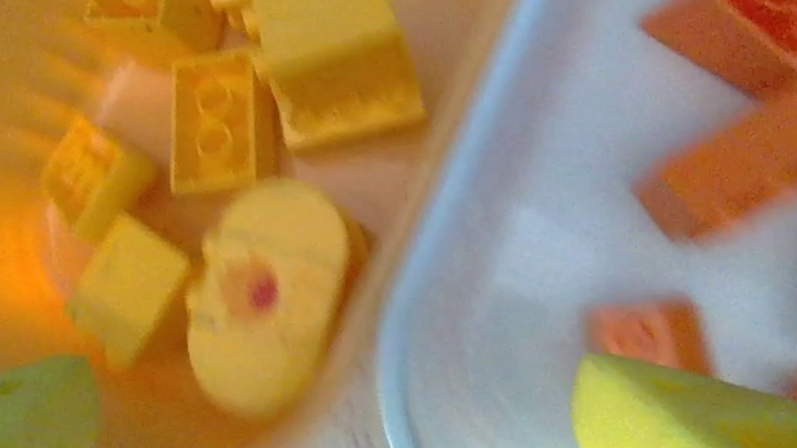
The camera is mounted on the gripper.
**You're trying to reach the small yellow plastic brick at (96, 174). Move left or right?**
left

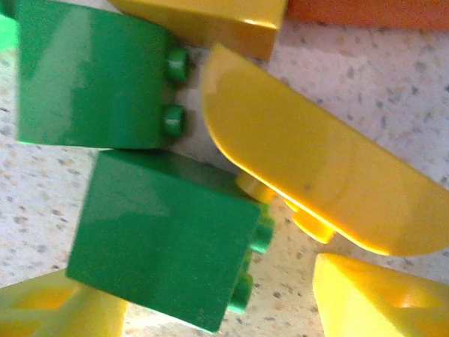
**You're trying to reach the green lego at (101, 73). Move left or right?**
left

